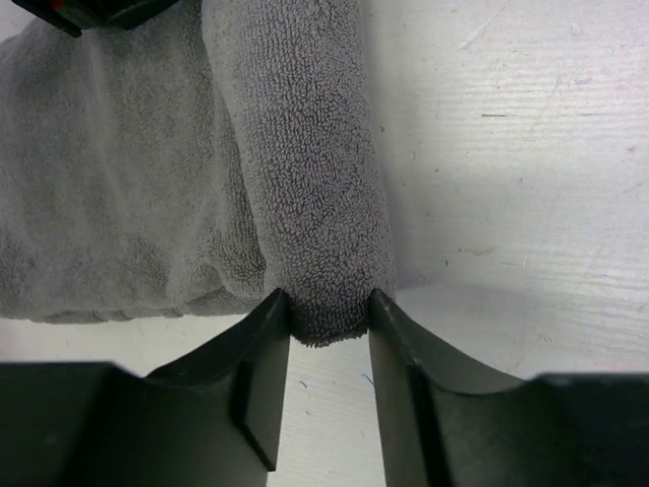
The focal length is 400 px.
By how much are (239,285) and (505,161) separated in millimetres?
127

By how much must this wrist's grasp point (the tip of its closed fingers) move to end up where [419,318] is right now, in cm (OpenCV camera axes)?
(4.4, 1.5, 4.6)

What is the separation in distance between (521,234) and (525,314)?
0.117 ft

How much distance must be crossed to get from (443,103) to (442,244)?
0.062m

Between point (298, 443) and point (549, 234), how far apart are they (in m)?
0.181

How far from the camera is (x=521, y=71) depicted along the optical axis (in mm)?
159

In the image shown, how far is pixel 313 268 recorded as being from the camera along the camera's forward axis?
0.142 m

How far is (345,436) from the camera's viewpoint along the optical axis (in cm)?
22.5

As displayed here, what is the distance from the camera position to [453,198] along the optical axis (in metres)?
0.178

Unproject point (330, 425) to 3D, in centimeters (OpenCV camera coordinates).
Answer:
(-0.2, 10.1, 22.8)

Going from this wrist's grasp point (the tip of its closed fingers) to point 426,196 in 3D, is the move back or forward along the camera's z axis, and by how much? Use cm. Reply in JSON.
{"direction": "forward", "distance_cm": 3.3}

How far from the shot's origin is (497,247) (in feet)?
0.575

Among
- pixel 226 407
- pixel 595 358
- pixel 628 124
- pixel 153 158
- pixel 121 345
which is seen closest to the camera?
pixel 226 407

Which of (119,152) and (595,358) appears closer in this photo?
(595,358)

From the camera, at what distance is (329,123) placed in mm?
144

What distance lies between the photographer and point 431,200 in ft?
0.596

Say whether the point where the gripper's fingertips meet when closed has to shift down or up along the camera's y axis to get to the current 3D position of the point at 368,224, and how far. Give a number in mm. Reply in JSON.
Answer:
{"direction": "up", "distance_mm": 27}

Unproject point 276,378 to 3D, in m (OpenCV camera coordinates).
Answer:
(-0.016, 0.037, 0.114)

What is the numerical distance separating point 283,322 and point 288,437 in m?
0.144

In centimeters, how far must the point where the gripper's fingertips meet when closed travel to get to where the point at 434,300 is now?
6.5

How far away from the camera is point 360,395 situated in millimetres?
216

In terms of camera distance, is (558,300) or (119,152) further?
(119,152)

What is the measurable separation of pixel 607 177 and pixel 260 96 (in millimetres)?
138

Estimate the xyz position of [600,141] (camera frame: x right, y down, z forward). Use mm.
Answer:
(104, -42, 153)

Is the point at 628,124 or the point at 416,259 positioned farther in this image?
the point at 416,259

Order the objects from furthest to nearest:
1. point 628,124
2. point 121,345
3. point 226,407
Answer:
point 121,345 > point 628,124 > point 226,407

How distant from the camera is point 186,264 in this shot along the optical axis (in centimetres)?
20.0
